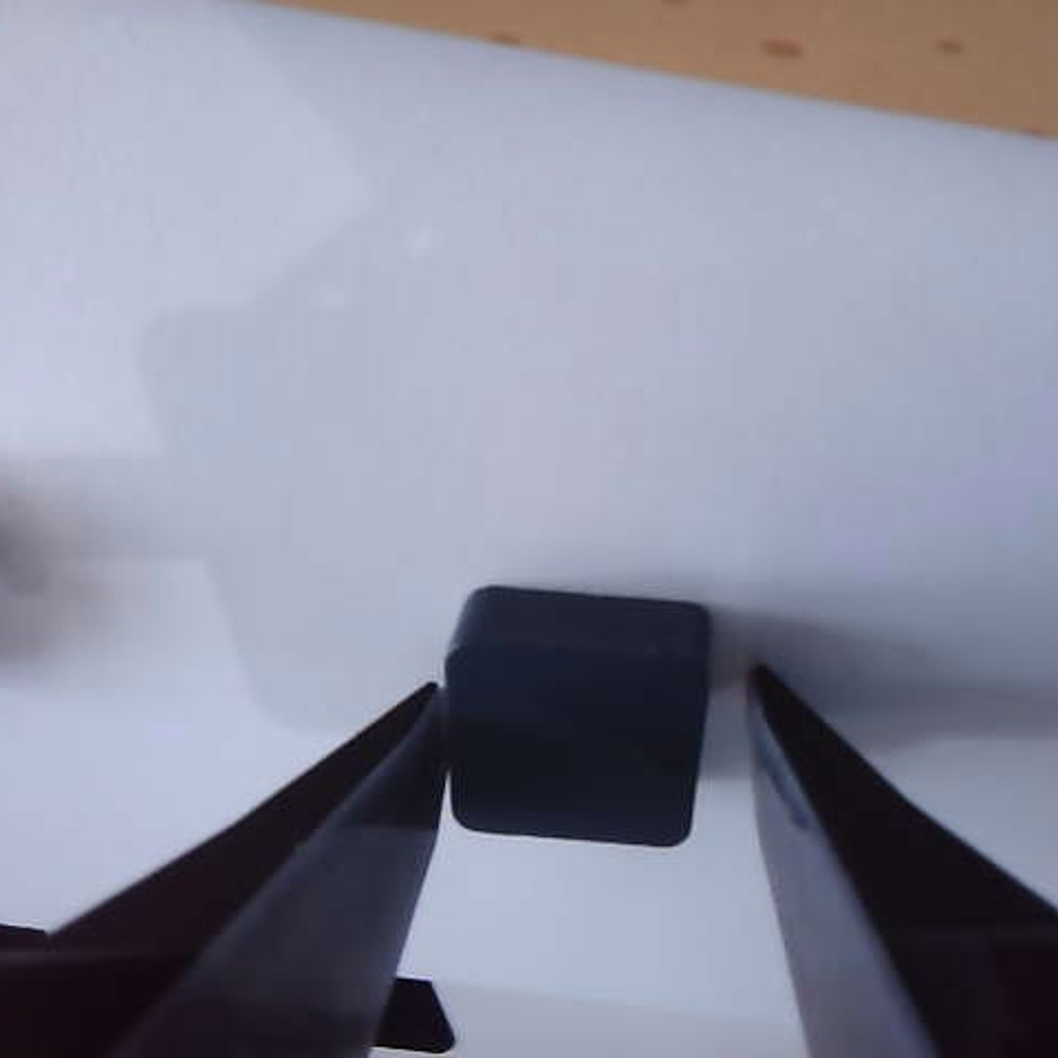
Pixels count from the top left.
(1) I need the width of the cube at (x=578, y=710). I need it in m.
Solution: Around 0.030 metres, I'd say.
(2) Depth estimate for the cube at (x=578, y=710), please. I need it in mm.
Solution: It's 114 millimetres away.
